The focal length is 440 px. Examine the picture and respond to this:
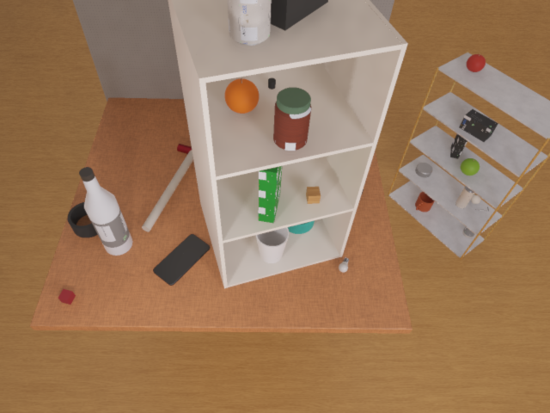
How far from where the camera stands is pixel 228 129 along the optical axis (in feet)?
2.88

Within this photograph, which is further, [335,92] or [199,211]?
[199,211]

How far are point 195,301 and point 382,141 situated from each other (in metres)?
2.02

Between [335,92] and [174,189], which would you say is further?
[174,189]

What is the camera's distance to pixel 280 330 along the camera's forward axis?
110.2cm

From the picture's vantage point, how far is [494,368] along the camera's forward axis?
6.415 ft

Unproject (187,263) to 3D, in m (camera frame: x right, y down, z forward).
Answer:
(-0.237, 0.155, 1.179)

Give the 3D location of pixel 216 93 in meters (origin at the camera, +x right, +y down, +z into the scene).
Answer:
(-0.128, -0.245, 0.945)

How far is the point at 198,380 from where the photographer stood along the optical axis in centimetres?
187.2

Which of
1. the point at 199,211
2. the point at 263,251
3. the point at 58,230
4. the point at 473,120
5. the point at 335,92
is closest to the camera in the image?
the point at 335,92

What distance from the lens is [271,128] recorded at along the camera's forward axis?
883 mm

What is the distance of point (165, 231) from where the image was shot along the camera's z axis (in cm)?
124.9

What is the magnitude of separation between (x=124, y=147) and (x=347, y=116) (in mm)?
844

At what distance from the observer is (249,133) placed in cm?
87.2

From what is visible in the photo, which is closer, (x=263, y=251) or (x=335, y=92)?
(x=335, y=92)

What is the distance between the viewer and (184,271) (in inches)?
45.84

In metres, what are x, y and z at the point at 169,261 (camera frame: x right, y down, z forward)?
(-0.287, 0.148, 1.182)

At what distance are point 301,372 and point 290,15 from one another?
1.60 m

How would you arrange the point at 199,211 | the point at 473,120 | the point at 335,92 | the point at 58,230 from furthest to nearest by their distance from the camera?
the point at 58,230, the point at 473,120, the point at 199,211, the point at 335,92

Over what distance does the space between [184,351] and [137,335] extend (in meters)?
0.23

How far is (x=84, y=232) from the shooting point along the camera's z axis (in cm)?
120.5

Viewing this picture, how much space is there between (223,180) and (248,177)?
6.4 cm

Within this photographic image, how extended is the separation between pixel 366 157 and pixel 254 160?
245 mm
